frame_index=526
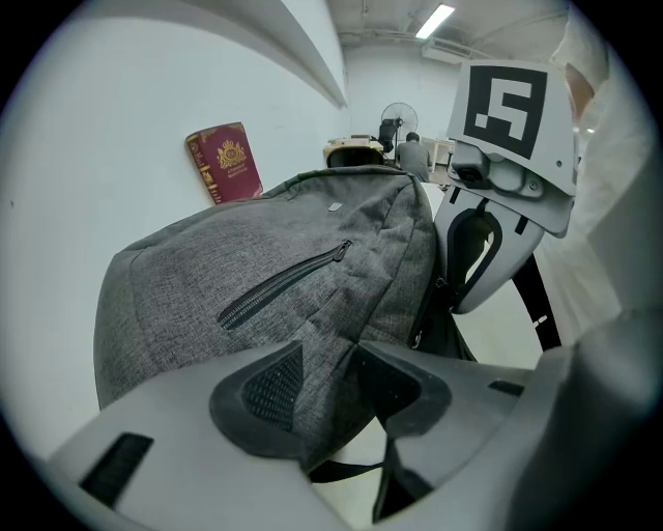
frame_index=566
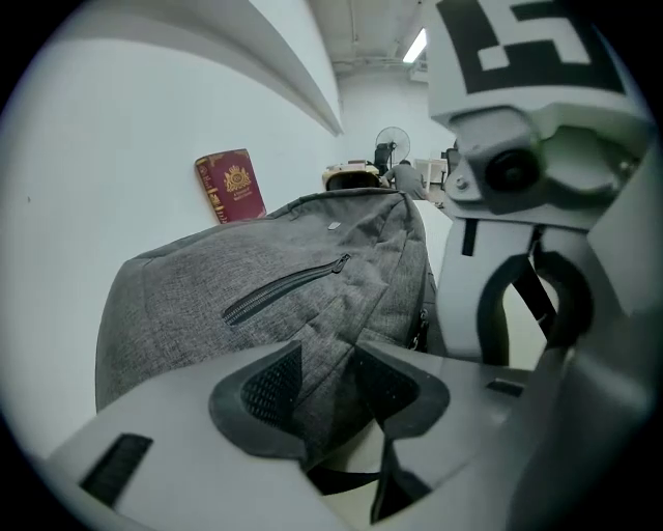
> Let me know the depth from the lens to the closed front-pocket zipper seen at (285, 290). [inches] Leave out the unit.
4.8
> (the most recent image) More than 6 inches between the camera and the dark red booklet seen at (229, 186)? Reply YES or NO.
YES
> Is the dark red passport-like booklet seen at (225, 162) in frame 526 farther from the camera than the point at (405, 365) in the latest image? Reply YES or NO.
YES
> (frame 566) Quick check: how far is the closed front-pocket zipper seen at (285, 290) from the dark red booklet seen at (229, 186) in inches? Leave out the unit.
16.1
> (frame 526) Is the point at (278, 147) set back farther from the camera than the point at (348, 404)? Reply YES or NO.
YES
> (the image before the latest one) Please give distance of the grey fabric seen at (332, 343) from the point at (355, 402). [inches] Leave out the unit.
2.0
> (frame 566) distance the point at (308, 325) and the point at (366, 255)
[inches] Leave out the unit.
4.4
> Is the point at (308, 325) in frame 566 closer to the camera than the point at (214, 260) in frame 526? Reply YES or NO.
NO
